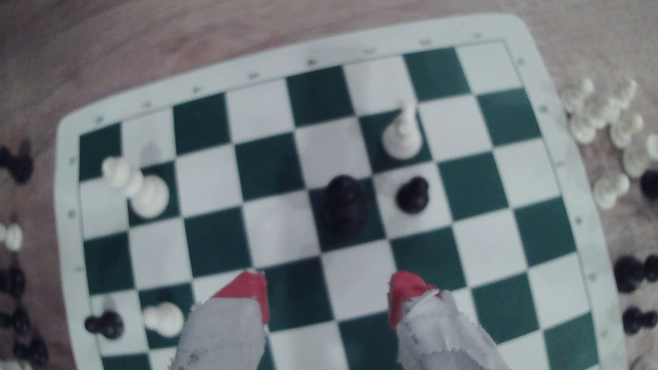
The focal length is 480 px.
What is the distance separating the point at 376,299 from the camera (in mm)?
251

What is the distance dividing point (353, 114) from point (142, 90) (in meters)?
0.143

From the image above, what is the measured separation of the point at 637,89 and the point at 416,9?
18.3 cm

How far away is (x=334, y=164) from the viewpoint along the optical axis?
274mm

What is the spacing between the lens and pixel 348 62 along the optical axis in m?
0.293

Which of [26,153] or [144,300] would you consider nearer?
[144,300]

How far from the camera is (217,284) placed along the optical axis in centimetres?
25.6

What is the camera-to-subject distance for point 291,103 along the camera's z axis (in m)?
0.286

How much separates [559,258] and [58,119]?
13.83 inches

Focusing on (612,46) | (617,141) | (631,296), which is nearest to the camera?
(631,296)

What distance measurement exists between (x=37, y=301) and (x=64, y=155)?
0.105 m

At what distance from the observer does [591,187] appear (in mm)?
264

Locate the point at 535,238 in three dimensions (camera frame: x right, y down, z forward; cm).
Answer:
(12.1, 3.1, 25.7)

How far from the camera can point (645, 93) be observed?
283 mm

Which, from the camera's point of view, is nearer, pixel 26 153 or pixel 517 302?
pixel 517 302

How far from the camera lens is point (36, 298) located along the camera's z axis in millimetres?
254

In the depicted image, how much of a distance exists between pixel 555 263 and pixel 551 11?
19.1 cm

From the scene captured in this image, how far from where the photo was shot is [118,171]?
0.217 m

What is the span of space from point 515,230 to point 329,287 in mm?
111

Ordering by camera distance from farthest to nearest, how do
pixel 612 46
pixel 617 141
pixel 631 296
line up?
pixel 612 46 → pixel 617 141 → pixel 631 296

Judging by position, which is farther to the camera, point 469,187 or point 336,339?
point 469,187

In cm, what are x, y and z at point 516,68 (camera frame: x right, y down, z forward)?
(12.4, -7.8, 28.9)

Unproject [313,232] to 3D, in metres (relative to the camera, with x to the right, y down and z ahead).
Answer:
(-0.009, 0.026, 0.263)
